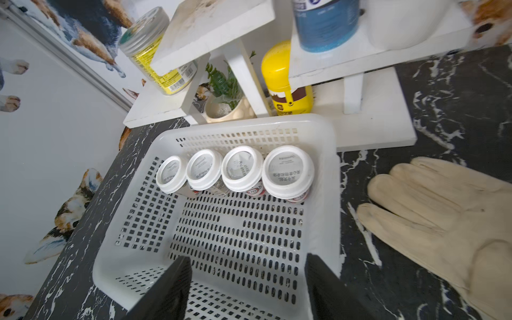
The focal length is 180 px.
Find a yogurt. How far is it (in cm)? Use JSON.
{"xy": [242, 162], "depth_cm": 28.7}
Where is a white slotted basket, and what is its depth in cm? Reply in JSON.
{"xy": [246, 239], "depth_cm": 30.4}
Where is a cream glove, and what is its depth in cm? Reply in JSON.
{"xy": [448, 227], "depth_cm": 20.8}
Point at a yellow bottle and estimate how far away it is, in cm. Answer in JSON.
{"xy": [292, 100], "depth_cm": 31.2}
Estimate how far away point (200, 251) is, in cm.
33.0
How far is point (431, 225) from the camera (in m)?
0.216
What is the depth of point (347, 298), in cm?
6.5
